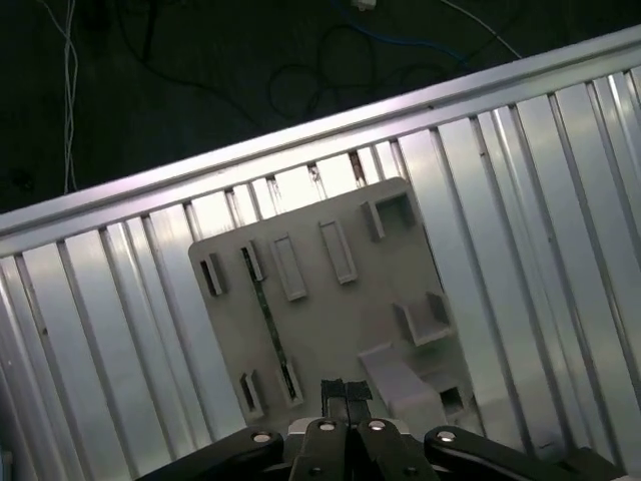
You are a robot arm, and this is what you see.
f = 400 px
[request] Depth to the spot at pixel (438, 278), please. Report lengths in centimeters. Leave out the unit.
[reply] 36.2
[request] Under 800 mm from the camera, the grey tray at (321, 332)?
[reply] yes
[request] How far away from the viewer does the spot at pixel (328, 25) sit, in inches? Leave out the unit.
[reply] 46.9
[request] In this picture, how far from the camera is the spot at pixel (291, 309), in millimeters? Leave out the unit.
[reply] 356
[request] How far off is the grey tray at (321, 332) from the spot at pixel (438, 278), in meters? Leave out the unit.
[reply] 0.118
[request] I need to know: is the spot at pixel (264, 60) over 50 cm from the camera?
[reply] yes
